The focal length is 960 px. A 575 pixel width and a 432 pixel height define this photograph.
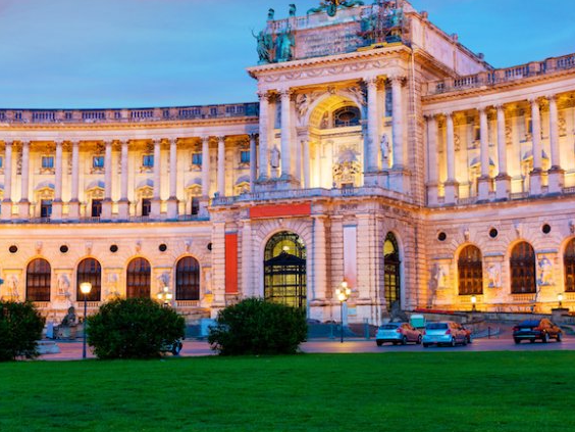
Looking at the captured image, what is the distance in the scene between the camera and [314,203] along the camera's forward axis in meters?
73.3

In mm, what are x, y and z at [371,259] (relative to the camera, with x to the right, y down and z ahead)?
(6305, 3278, 71834)

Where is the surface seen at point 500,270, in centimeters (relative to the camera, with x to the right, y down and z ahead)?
(1649, 419, 7432)

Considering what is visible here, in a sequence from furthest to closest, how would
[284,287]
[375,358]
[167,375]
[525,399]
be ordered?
1. [284,287]
2. [375,358]
3. [167,375]
4. [525,399]

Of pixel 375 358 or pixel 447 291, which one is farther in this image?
pixel 447 291

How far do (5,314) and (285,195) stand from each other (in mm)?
41411

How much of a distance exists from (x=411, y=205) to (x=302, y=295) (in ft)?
37.4

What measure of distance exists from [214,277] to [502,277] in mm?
22816

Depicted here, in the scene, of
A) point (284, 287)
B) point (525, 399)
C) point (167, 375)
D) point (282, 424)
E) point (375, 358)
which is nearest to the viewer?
point (282, 424)

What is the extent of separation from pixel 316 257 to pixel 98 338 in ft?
126

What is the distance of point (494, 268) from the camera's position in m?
74.5

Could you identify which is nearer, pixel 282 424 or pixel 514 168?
pixel 282 424

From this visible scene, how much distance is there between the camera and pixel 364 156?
78924 millimetres

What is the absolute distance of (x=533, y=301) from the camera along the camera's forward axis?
7165 cm

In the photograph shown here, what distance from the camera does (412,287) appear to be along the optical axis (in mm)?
76222

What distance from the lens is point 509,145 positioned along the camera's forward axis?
78604 millimetres

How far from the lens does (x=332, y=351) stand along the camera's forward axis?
1639 inches

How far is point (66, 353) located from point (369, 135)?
40.0 m

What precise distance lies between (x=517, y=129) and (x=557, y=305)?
16.2 metres

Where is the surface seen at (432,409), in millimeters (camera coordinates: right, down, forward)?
(2584, 3424, 17094)

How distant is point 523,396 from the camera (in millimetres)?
18873

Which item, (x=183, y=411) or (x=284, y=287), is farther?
(x=284, y=287)

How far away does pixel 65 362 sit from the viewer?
109 ft
